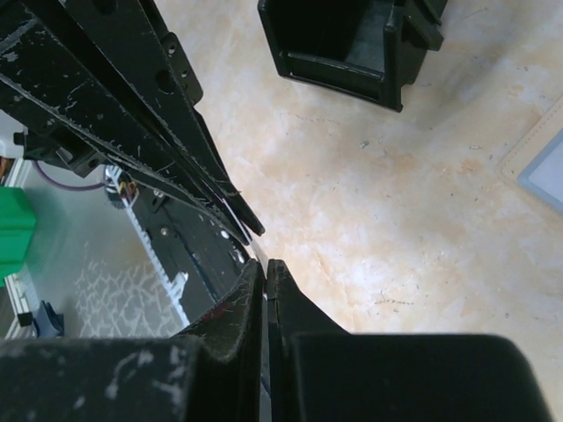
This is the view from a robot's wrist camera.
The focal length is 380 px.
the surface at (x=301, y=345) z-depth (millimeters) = 33
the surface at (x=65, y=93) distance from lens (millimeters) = 127
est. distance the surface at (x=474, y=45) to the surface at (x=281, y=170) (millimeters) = 191
